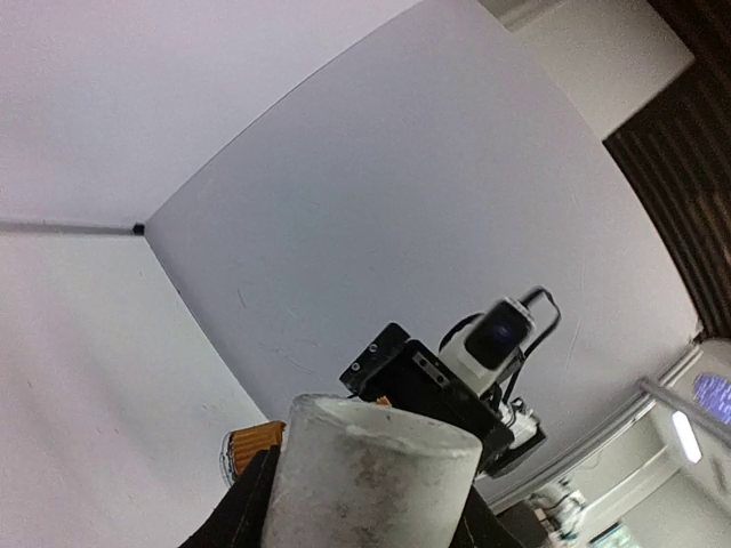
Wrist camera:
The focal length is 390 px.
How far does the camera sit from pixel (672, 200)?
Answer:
186.3 cm
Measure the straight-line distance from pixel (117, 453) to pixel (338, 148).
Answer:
69.1 cm
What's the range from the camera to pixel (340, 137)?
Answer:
79.1 cm
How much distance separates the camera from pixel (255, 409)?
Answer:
78.4 cm
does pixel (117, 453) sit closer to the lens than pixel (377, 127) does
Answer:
yes
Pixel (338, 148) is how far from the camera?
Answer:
79.3 cm
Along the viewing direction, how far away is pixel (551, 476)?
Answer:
73.6 cm
